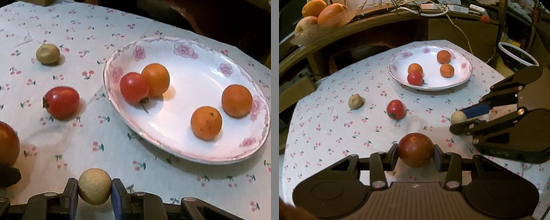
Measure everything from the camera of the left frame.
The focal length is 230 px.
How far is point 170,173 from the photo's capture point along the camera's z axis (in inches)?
7.48

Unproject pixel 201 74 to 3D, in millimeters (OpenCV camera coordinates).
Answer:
(84, -46, 282)

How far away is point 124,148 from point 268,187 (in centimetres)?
15.1

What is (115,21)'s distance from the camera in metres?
0.37

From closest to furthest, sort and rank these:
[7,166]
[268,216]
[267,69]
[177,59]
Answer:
[7,166] < [268,216] < [177,59] < [267,69]

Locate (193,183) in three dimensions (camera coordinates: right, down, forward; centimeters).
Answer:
(5.1, 6.2, 18.7)

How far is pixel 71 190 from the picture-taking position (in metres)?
0.11

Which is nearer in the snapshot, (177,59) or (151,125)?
(151,125)

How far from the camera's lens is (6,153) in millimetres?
138

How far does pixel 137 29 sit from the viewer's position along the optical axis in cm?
35.7

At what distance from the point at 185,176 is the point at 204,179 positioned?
0.060ft

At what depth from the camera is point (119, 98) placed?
21.2 centimetres

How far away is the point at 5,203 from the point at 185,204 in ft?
0.23

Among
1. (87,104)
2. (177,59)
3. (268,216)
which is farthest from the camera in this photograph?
(177,59)

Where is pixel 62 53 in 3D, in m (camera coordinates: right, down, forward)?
(-0.093, -0.076, 0.285)

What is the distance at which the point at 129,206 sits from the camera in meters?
0.10

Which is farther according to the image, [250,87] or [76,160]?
[250,87]

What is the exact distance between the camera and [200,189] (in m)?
0.18

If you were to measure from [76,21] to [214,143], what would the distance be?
28.5 centimetres

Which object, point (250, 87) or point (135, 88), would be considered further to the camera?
point (250, 87)

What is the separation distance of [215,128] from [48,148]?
0.15m

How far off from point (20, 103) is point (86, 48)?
12.5 cm

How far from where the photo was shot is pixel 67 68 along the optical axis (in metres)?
0.27
